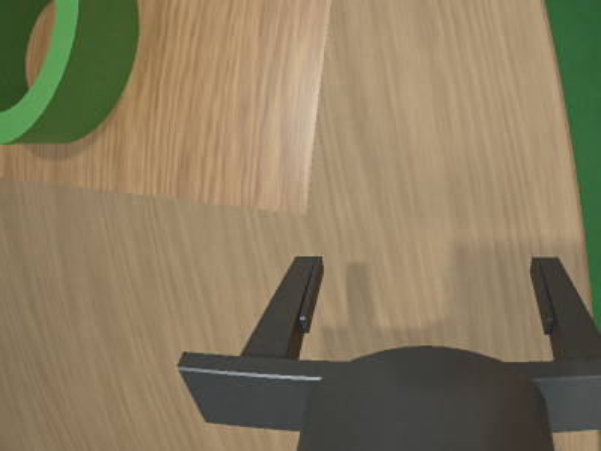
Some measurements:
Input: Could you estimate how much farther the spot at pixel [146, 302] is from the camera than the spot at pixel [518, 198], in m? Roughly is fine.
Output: 0.07 m
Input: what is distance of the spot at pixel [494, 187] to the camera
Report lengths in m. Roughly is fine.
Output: 0.20 m
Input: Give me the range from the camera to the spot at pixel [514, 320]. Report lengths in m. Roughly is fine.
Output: 0.20 m
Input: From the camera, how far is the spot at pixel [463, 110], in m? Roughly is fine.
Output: 0.20 m
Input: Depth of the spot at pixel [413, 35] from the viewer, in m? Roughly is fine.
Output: 0.20 m
